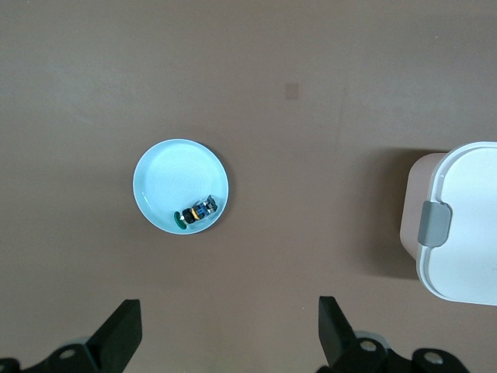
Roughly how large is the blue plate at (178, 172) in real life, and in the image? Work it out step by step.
Real size ≈ 18.5 cm
Edge pixels: (146, 151), (215, 221)
Size in pixels = √((215 − 146)² + (221 − 151)²) = 98 px
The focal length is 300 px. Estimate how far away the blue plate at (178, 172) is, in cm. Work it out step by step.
Depth = focal length × real size / size in pixels = 300 × 18.5 / 98 = 56.6 cm
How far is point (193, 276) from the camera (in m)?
0.620
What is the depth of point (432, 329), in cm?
61.1
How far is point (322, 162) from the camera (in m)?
0.566
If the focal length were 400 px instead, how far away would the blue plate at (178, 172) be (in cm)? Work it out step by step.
Depth = focal length × real size / size in pixels = 400 × 18.5 / 98 = 75.5 cm
